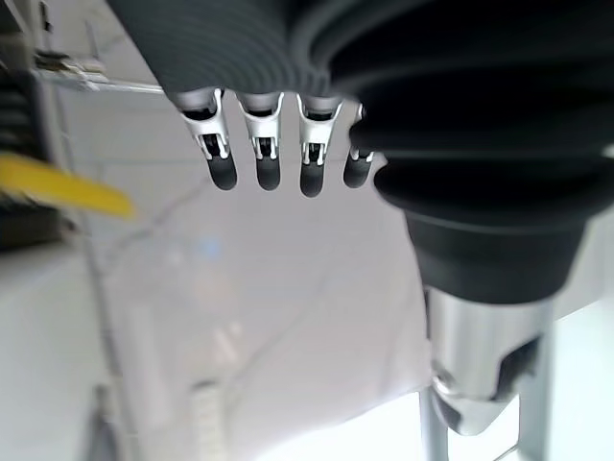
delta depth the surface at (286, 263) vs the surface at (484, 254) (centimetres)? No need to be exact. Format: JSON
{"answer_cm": 77}
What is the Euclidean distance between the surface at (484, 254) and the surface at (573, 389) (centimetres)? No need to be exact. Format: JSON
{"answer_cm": 209}
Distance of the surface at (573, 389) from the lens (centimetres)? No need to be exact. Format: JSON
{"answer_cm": 153}
